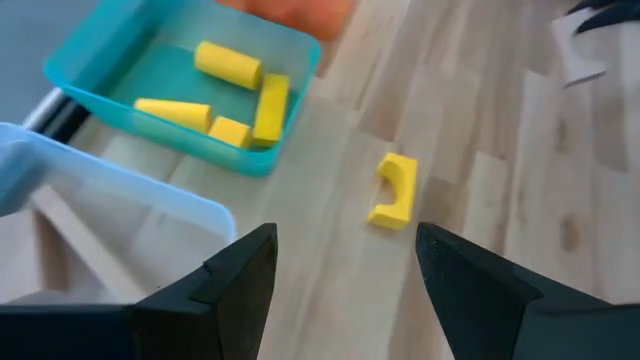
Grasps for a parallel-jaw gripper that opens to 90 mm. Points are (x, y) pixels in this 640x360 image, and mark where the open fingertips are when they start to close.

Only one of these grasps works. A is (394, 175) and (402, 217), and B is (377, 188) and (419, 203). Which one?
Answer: B

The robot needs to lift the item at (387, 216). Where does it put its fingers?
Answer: [[381, 192], [416, 202]]

